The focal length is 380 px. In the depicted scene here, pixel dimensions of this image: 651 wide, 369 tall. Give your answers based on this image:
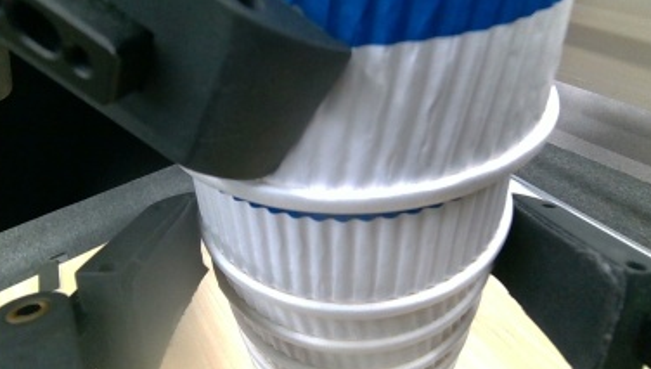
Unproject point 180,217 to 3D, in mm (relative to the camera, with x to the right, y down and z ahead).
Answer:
(-32, 7, 80)

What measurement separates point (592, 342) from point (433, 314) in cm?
2.8

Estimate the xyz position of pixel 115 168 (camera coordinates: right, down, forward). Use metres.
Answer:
(-0.821, -0.061, 1.430)

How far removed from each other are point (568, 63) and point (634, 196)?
550 millimetres

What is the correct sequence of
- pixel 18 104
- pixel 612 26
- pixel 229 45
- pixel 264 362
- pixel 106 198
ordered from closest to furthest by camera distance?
pixel 229 45, pixel 264 362, pixel 18 104, pixel 612 26, pixel 106 198

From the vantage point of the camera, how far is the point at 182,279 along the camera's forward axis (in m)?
0.081

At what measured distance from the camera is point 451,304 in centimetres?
7.7

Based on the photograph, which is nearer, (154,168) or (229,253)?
(229,253)

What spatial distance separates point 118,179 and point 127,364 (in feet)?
5.281

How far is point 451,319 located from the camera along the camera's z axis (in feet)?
0.256

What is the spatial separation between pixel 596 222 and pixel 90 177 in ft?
5.791

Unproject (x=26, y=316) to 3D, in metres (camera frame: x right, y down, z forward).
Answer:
(-0.048, 0.021, 0.058)

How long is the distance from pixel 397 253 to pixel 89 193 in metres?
1.651

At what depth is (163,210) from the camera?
83 mm

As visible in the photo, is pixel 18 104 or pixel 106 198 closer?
pixel 18 104

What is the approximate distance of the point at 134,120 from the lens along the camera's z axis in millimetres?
47

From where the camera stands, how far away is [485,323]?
344 mm

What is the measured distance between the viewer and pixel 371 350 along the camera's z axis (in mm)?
77

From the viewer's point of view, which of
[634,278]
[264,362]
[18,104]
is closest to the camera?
[634,278]

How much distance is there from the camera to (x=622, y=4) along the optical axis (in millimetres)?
1275

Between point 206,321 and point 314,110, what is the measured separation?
14.38 inches

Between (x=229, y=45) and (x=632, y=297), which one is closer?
(x=229, y=45)

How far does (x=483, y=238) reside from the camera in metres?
0.072
